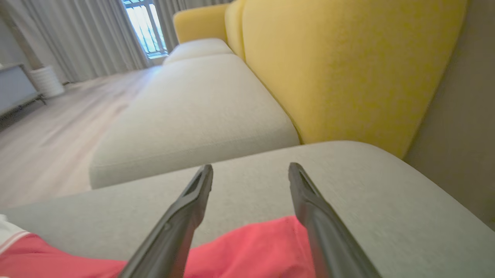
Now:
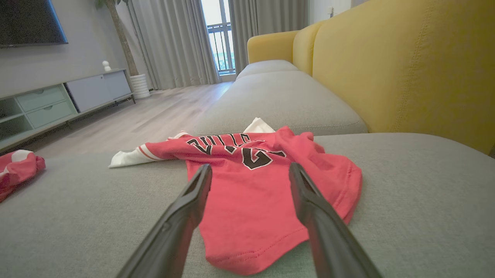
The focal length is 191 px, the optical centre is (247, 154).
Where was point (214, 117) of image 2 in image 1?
[117, 137]
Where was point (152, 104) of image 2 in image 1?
[68, 103]
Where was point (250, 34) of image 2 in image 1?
[177, 7]
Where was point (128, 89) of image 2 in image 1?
[32, 88]
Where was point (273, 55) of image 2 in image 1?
[205, 33]
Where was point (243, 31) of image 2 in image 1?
[167, 4]
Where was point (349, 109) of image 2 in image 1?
[277, 108]
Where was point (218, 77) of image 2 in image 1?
[148, 60]
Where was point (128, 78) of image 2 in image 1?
[29, 73]
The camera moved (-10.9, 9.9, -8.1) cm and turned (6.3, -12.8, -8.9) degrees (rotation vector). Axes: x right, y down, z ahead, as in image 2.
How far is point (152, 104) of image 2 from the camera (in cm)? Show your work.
Same point in image 1: (68, 103)
Lens distortion: too large to triangulate
Estimated depth ≈ 264.3 cm
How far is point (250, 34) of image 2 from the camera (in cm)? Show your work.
Same point in image 1: (177, 7)
Lens distortion: small
Corrected for the turn = (177, 7) rotated by (-6.3, 12.8, 8.9) degrees = (245, 38)
Disparity in x = 245 − 250 = -5 px, too small to triangulate
Estimated depth ≈ 316.8 cm
